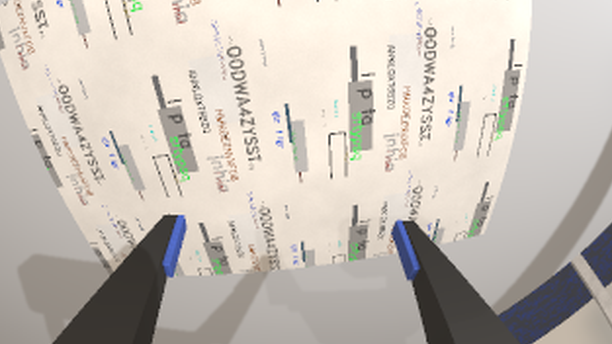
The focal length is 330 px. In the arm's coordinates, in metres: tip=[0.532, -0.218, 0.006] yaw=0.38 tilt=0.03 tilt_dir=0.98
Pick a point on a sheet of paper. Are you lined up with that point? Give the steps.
Sheet of paper: pixel (280, 85)
Going straight down, the gripper lands at: (283, 137)
Gap right in the picture ≈ -0.003 m
Gap up in the picture ≈ 0.028 m
Picture right, in the arm's axes = (cos(yaw), sin(yaw)) = (cos(0.38), sin(0.38)) = (0.929, 0.371)
Picture up, in the arm's axes = (-sin(yaw), cos(yaw)) = (-0.371, 0.929)
Move = gap right · picture right + gap up · picture up = -0.003 · (0.929, 0.371) + 0.028 · (-0.371, 0.929) = (-0.013, 0.025) m
Target = tip + move = (0.532, -0.218) + (-0.013, 0.025) = (0.519, -0.193) m
Distance to move = √((-0.013)² + 0.025²) = 0.028 m
Lined up (within 0.02 m)? 0.028 ≥ 0.02, so no
